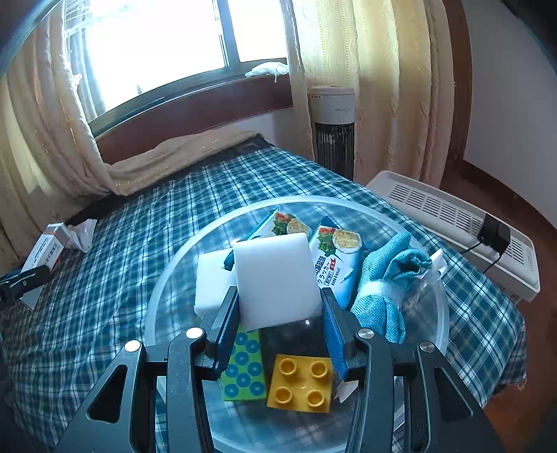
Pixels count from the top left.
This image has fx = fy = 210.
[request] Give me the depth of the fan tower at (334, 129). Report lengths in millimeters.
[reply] 501 millimeters
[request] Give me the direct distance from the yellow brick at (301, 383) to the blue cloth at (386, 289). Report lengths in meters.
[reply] 0.076 meters
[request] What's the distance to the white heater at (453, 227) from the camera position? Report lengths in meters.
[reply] 0.362 meters
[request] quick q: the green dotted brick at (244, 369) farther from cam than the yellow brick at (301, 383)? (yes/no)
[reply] yes
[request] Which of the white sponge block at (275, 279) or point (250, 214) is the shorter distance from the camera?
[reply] the white sponge block at (275, 279)
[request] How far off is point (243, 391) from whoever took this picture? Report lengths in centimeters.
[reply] 10.8 centimeters
